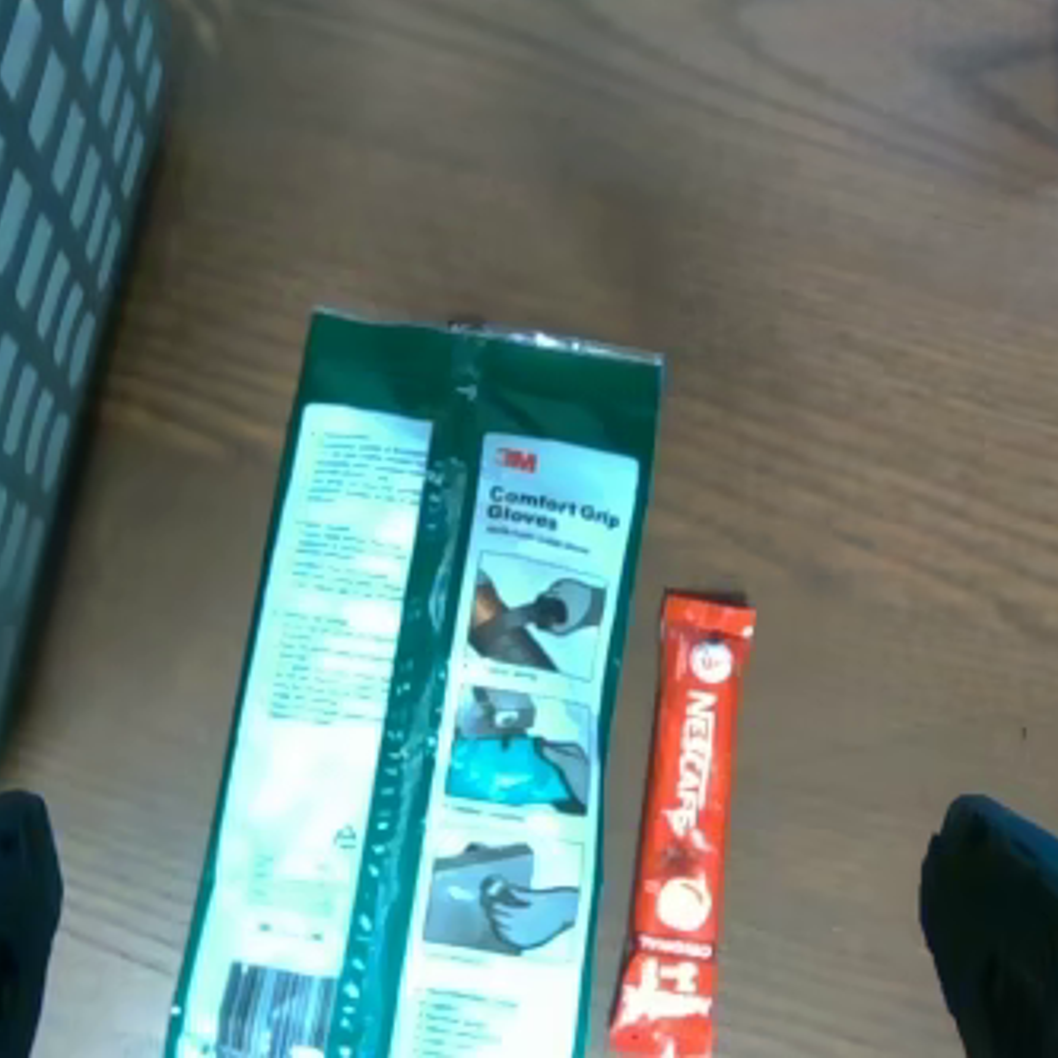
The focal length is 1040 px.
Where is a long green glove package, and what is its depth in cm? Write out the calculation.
Location: (395, 910)
Edges: (243, 683), (606, 725)
Span in pixels = sqrt((606 - 243)^2 + (725 - 683)^2) = 365 px
Real span ≈ 13.0 cm
Distance from the camera = focal length * real span / span in pixels = 1040 * 13.0 / 365 = 37.0 cm
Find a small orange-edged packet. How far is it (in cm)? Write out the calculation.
Location: (706, 681)
Edges: (644, 823), (726, 831)
Span in pixels = sqrt((726 - 644)^2 + (831 - 823)^2) = 82 px
Real span ≈ 2.9 cm
Distance from the camera = focal length * real span / span in pixels = 1040 * 2.9 / 82 = 36.8 cm
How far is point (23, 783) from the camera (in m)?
0.359
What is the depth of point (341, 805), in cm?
35.1
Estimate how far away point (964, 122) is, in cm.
44.9
